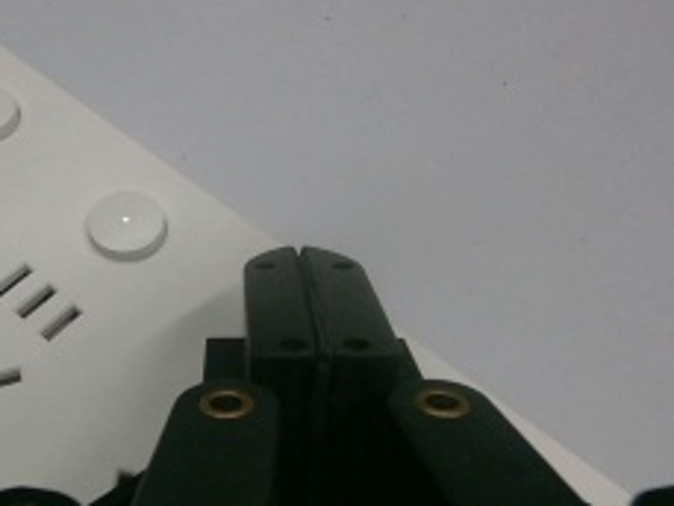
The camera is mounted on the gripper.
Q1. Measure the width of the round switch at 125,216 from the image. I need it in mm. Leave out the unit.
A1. 14

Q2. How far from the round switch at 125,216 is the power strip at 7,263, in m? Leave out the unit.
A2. 0.023

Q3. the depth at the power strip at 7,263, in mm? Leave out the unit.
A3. 113

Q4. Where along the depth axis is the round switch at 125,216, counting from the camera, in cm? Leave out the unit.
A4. 11.8

